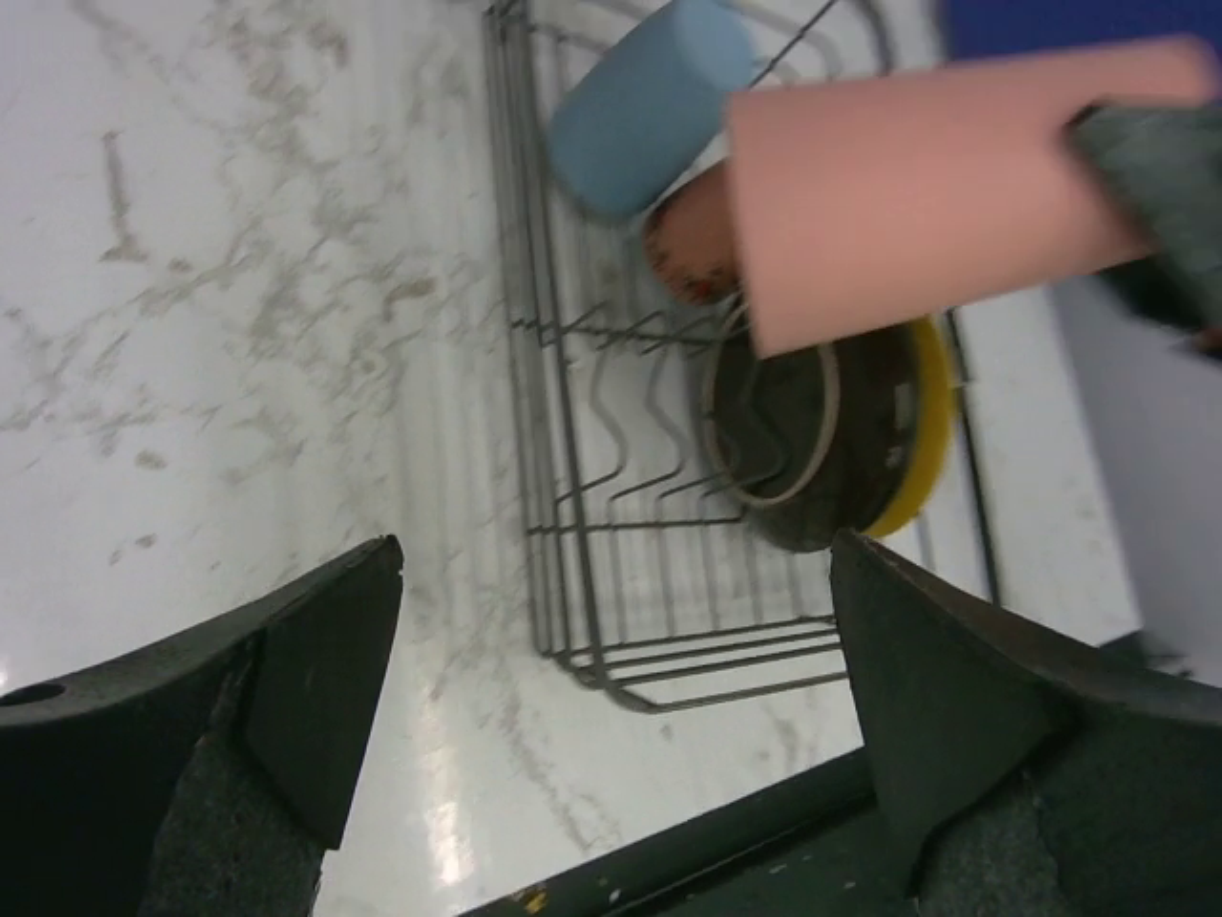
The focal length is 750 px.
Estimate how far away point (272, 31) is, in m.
0.38
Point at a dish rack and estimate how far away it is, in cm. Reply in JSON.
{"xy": [663, 602], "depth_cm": 41.7}
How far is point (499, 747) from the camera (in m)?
0.36
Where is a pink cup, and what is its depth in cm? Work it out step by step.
Position in the image: (898, 199)
Edge pixels: (965, 65), (994, 293)
Size in the image = sqrt((994 - 965)^2 + (293 - 65)^2) = 230 px
Real size: about 6.7 cm
Depth = focal length * real size / size in the image = 750 * 6.7 / 230 = 21.8 cm
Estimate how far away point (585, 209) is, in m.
0.46
